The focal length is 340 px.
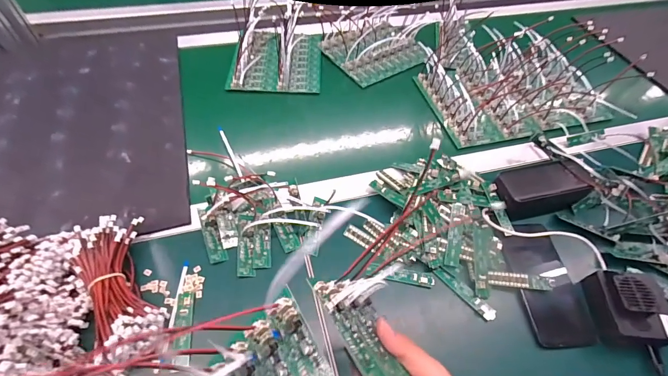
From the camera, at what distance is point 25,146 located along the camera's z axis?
513 millimetres

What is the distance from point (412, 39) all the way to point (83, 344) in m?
0.724

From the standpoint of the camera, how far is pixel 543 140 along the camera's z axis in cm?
51.3

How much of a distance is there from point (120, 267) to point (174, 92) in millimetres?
339

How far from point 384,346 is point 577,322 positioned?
299 mm

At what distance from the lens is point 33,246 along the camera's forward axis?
1.252ft

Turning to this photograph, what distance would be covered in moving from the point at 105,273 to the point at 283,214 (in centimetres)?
21.4

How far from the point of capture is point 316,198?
0.482 metres

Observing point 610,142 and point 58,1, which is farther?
point 58,1

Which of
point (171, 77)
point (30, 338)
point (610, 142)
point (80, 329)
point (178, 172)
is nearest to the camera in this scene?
point (30, 338)

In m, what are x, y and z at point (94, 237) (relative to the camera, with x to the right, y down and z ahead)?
(-0.274, 0.056, 0.390)

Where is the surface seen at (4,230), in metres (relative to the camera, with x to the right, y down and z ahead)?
(-0.358, 0.046, 0.370)

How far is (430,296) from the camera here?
1.367 ft

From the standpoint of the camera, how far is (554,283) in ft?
1.360

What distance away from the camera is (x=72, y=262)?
0.383 meters

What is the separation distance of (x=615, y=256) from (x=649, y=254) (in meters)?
0.057

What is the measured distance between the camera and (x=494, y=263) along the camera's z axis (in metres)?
0.431

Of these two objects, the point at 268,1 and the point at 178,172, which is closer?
the point at 178,172

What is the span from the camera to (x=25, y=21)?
0.676m

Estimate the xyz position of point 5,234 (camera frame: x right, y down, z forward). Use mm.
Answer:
(-354, 51, 368)

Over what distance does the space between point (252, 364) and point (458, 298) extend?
28.3 cm

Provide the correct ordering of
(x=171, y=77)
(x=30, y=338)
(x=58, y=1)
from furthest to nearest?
(x=58, y=1), (x=171, y=77), (x=30, y=338)

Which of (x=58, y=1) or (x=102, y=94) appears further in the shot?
(x=58, y=1)
